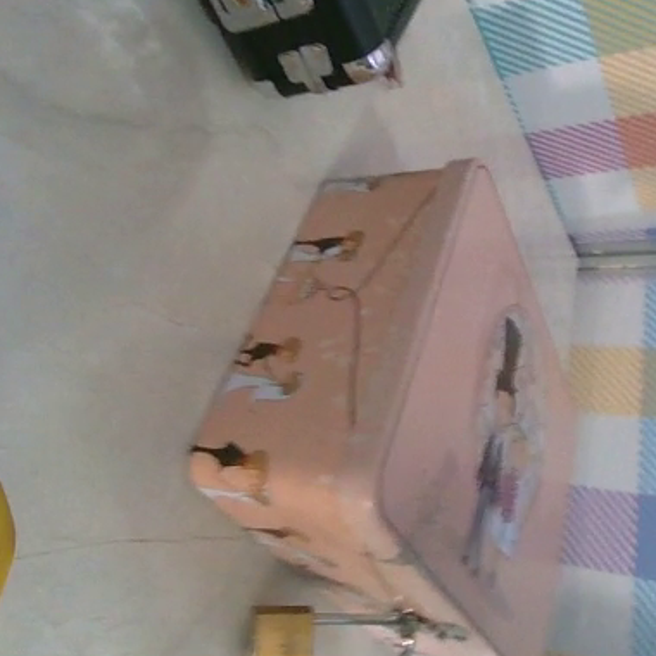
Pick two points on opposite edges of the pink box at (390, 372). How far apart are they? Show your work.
Physical size ≈ 19.8 cm
Endpoints: (363, 600), (414, 171)
Apparent size = √((414 − 363)² + (600 − 171)²) = 432 px
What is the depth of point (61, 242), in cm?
22.2
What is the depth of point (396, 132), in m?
0.44
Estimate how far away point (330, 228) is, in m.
0.33
